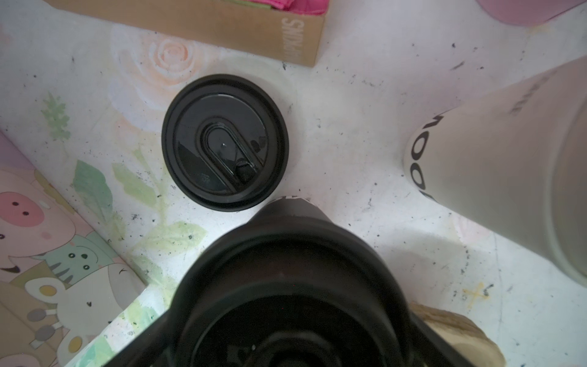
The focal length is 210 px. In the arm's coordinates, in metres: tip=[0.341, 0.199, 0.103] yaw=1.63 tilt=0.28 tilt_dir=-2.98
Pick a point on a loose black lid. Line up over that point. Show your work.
Loose black lid: at (223, 143)
Spot straight below the gripper: (292, 231)
Error right in the picture ≈ -0.046 m
Error up in the picture ≈ 0.072 m
Picture right, in the arm's axes = (cos(yaw), sin(yaw)) = (cos(1.63), sin(1.63)) = (-0.059, 0.998)
Picture up, in the arm's axes = (-sin(yaw), cos(yaw)) = (-0.998, -0.059)
Move = error right × picture right + error up × picture up = -0.046 × (-0.059, 0.998) + 0.072 × (-0.998, -0.059) = (-0.069, -0.050) m
Target = tip + move = (0.341, 0.199) + (-0.069, -0.050) = (0.272, 0.149) m
Length of the move = √((-0.069)² + (-0.050)²) = 0.085 m
Lined up already (within 0.02 m)? 0.085 ≥ 0.02, so no
